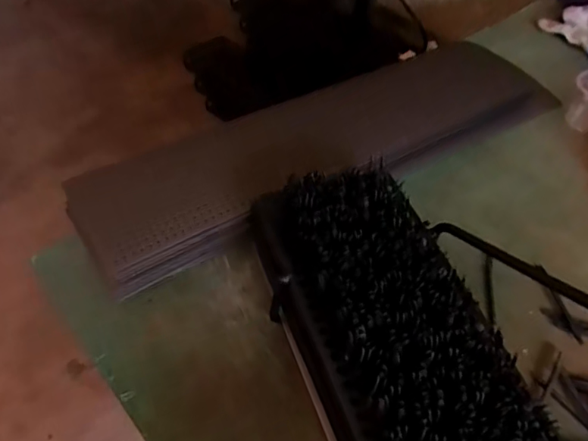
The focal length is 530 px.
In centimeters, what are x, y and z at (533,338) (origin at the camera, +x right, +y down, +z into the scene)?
(24.0, 11.8, 53.3)

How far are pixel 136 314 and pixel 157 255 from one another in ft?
0.20

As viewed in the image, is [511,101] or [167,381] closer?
[167,381]

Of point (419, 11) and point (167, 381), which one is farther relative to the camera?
point (419, 11)

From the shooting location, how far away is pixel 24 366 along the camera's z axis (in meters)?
1.03

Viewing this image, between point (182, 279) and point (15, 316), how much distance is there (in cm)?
73.0

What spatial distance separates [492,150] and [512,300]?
0.23 meters

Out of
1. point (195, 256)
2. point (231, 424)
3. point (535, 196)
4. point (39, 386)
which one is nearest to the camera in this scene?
point (231, 424)

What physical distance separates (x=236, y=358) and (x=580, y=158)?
0.54 m

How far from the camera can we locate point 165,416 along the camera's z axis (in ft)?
1.44

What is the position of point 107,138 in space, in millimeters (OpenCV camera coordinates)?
(-573, -253, 1634)

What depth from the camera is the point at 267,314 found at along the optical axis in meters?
0.52

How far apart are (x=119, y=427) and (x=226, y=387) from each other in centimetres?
64.6

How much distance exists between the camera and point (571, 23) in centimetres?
92.6

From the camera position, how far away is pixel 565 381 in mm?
500

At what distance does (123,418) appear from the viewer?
1.00 m

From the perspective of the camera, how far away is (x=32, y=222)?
1.22m

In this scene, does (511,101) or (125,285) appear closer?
(125,285)

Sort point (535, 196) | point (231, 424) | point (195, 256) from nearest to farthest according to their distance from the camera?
1. point (231, 424)
2. point (195, 256)
3. point (535, 196)

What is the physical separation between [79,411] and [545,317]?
0.84 metres

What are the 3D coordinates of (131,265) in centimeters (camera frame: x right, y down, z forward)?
(-15.5, 4.3, 50.4)

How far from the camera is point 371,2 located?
1568 millimetres

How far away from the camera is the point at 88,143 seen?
1618 mm
